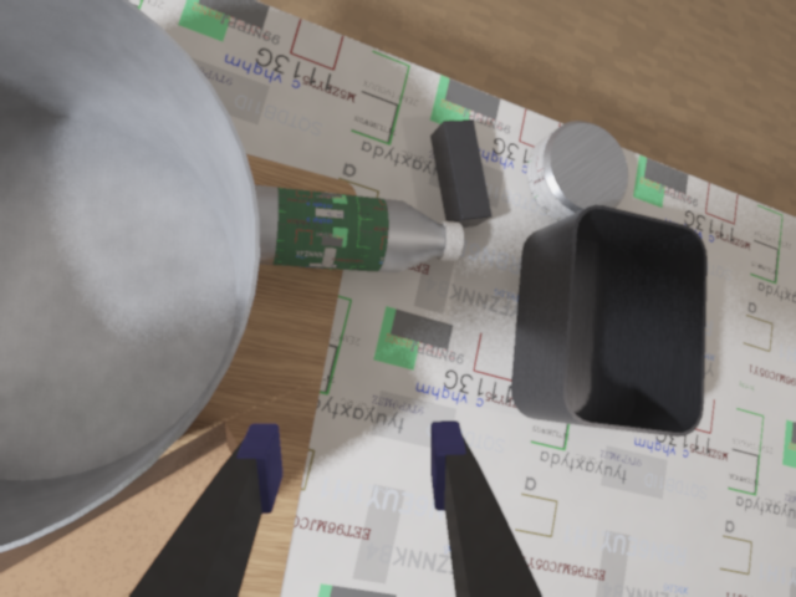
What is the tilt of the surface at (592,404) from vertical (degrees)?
around 90 degrees
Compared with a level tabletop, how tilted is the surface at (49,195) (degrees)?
around 0 degrees
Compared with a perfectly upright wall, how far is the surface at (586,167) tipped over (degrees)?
around 90 degrees
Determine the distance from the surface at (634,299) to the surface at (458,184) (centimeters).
around 20 cm
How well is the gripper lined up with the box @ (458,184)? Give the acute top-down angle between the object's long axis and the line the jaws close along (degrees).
around 81 degrees
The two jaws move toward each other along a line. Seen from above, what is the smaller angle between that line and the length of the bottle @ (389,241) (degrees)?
around 2 degrees
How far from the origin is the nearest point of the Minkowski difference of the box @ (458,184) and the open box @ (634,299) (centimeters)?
around 5 cm
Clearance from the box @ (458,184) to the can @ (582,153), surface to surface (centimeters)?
around 6 cm
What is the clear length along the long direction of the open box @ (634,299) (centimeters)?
around 16 cm
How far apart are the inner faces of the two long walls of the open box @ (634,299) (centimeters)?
around 12 cm
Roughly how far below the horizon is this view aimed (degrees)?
around 71 degrees
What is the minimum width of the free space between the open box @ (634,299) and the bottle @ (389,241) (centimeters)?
around 7 cm
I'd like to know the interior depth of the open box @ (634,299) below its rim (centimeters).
around 7 cm
